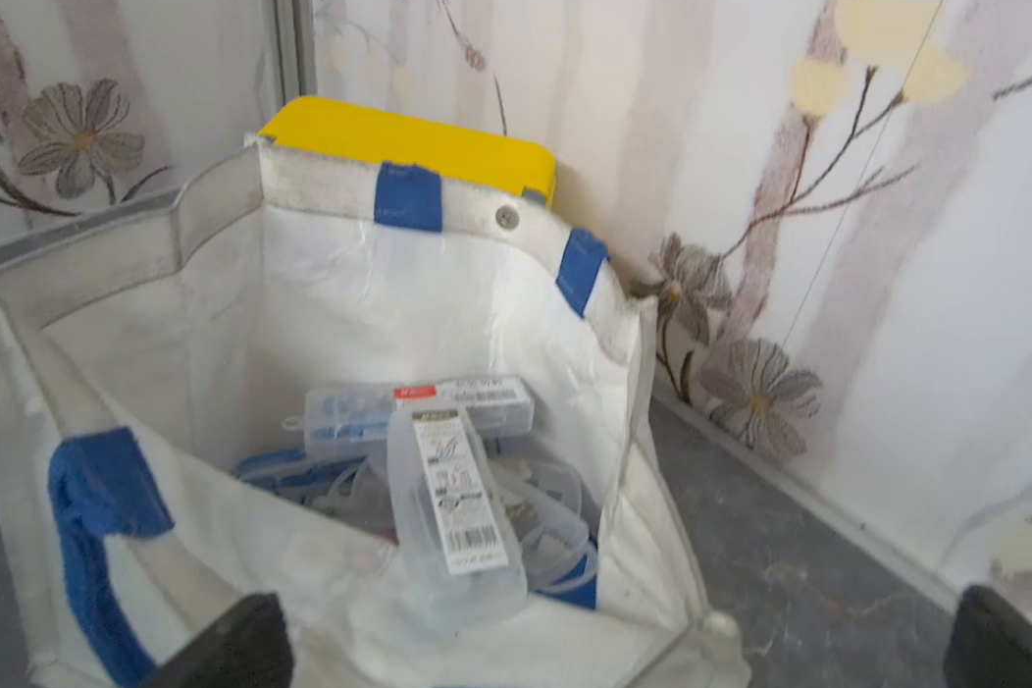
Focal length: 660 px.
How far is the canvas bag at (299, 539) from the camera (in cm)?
29.3
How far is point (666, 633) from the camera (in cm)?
24.0
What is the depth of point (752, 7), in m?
0.45
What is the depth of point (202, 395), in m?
0.32
